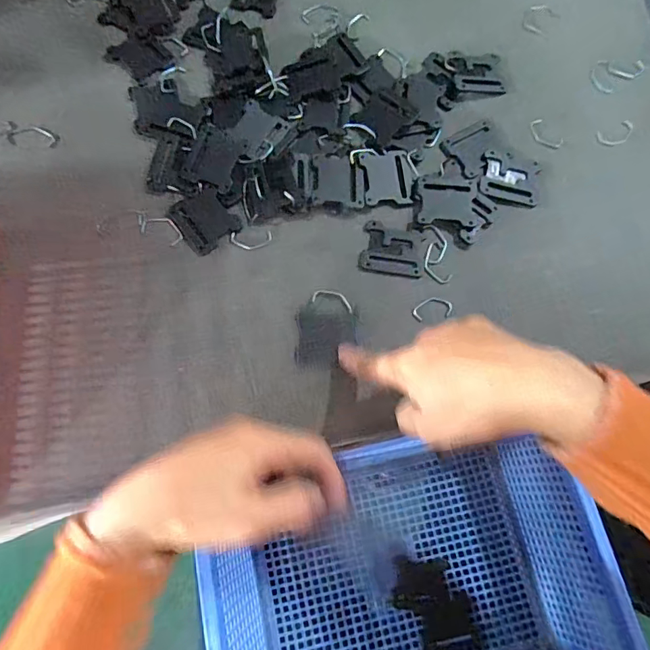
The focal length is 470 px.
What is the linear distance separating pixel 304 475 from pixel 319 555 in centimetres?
20.3

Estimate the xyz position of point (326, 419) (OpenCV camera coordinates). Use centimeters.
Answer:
(0.1, 7.1, 34.9)

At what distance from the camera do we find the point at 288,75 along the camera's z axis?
422 millimetres

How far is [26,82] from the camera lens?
43.4cm

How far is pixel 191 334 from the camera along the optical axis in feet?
1.202

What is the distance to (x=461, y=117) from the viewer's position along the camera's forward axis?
0.418 meters

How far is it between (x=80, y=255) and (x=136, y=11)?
0.250 m

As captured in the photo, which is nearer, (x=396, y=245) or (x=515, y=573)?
(x=396, y=245)

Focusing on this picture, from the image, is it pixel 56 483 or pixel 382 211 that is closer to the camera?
pixel 56 483

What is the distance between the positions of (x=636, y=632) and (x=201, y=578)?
31.5 cm

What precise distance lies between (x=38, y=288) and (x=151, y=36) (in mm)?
262

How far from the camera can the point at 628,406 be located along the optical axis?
22.4 centimetres

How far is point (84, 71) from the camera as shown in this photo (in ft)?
1.421

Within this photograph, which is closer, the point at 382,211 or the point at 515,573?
the point at 382,211

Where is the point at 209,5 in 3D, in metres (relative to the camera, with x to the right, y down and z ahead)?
(-0.113, -0.313, 0.457)

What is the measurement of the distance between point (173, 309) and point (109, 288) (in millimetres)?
54

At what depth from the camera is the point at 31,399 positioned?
0.351 m

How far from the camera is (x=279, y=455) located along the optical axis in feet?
0.874

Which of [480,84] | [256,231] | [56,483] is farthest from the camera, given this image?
[480,84]

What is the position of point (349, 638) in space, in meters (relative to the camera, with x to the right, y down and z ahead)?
(0.022, 0.282, 0.420)

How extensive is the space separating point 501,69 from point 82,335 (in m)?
0.436

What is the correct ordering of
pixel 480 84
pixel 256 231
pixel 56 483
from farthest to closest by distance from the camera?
pixel 480 84 → pixel 256 231 → pixel 56 483

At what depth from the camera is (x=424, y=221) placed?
0.388 metres
